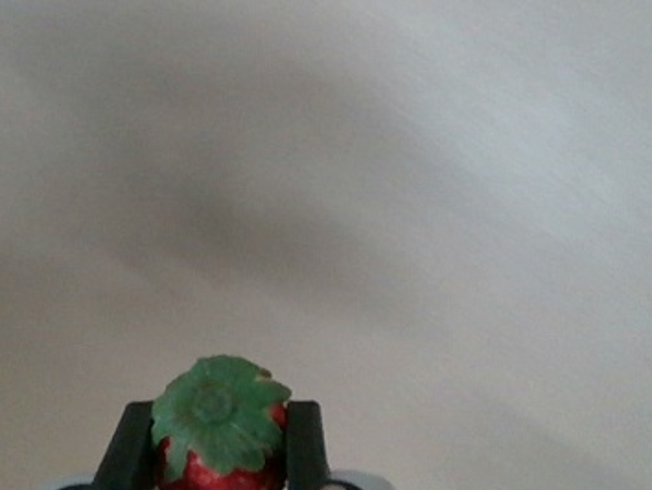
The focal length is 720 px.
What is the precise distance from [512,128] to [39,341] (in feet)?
0.652

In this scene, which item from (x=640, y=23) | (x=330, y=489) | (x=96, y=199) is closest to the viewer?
(x=330, y=489)

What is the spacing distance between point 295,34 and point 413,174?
0.217ft

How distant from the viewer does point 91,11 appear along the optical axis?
25.2 centimetres

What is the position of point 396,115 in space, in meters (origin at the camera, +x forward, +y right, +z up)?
(0.255, 0.025, 0.047)

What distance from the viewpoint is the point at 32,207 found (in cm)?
26.9

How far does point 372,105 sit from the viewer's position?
0.837 feet

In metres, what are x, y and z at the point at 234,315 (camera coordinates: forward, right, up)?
(0.274, -0.035, -0.027)

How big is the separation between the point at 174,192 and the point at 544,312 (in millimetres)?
143

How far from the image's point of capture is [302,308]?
27.2 cm

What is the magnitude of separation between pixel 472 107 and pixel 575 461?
0.137 metres

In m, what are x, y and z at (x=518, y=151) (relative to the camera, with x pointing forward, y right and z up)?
(0.255, 0.068, 0.033)

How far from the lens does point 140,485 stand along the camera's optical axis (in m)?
0.136

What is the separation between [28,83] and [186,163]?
6.8 centimetres

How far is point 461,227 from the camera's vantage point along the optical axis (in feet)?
0.861

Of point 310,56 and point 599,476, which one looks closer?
point 310,56

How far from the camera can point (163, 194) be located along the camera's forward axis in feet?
0.872

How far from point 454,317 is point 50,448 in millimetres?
170

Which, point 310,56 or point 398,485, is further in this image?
point 398,485

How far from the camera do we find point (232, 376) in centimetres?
15.1

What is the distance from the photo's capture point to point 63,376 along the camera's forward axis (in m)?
0.283

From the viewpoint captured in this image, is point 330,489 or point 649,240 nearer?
point 330,489

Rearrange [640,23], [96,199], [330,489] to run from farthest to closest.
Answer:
[96,199], [640,23], [330,489]
